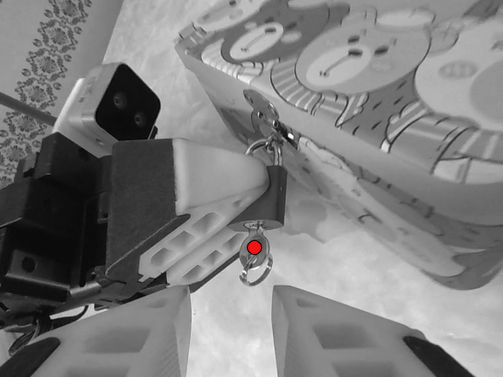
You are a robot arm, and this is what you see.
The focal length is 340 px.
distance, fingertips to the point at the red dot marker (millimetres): 42
